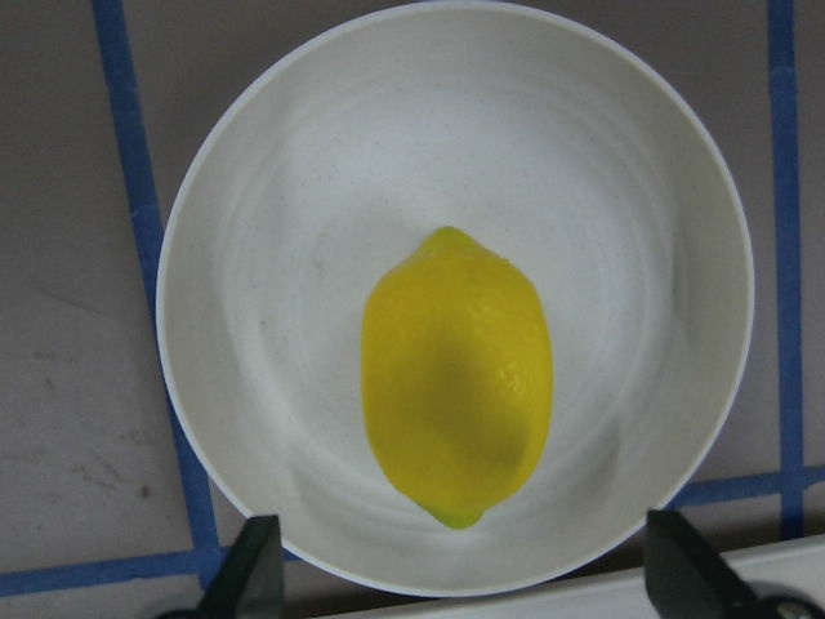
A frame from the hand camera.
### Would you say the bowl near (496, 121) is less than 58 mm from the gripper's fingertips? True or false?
false

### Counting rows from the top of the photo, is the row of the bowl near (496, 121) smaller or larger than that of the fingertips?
smaller

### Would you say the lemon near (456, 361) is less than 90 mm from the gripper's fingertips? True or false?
true

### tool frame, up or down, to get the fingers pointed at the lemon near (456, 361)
up

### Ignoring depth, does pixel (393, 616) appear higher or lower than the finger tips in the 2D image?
lower

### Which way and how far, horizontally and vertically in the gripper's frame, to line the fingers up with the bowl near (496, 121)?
16 mm right, 116 mm up

